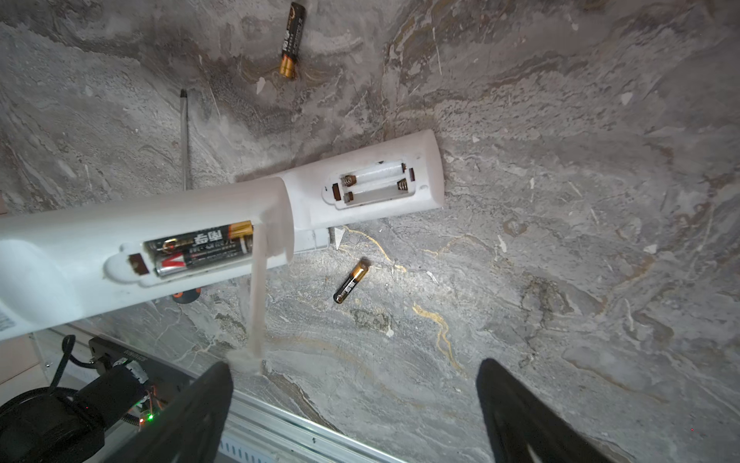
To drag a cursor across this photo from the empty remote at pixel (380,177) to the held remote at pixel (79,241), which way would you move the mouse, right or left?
left

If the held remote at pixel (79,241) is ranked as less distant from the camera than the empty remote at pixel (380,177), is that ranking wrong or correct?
correct

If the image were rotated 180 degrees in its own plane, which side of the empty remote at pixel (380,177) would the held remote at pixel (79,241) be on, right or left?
right

